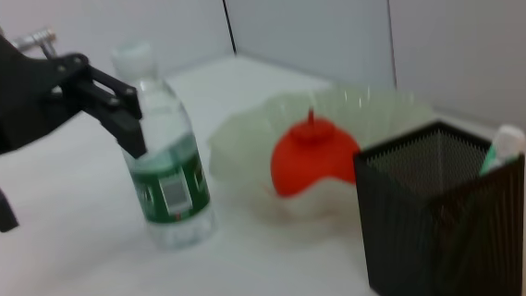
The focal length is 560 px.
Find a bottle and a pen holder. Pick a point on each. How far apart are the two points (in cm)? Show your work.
Bottle: pixel (168, 176), depth ≈ 44.9 cm
Pen holder: pixel (441, 224), depth ≈ 30.8 cm
Offset in the image plane ≈ 17.7 cm
Depth offset = 44.9 − 30.8 = 14.1 cm
Straight-line distance = √(offset in the image plane² + depth offset²) = √(17.7² + 14.1²) = 22.6 cm
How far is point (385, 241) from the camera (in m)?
0.353
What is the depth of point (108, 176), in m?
0.645
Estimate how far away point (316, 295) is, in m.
0.403
